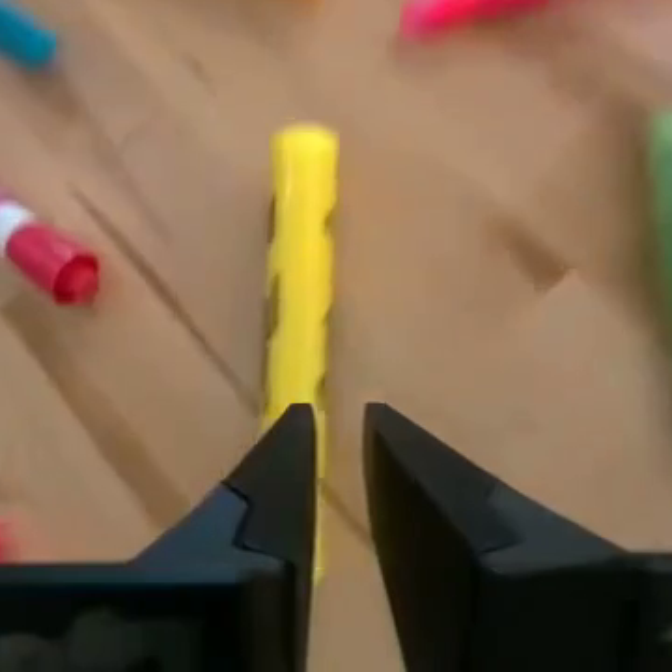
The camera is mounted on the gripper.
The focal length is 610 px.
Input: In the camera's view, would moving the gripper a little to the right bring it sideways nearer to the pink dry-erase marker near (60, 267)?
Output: no
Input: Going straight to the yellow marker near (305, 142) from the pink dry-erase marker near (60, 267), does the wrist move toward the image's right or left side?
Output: right
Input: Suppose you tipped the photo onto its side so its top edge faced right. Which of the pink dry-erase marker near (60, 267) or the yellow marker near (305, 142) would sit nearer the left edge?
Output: the pink dry-erase marker
